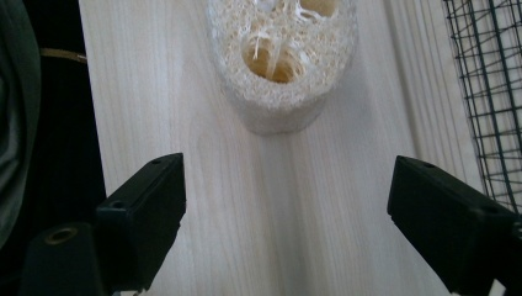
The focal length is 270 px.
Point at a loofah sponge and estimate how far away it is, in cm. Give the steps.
Location: (285, 40)
Edge pixels: (217, 67), (346, 67)
Size in the image = 346 - 217 = 129 px
True size: about 5.0 cm
Depth = focal length * true size / size in the image = 270 * 5.0 / 129 = 10.5 cm
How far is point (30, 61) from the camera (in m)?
0.276
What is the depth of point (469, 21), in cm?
17.5
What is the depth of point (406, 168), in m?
0.087
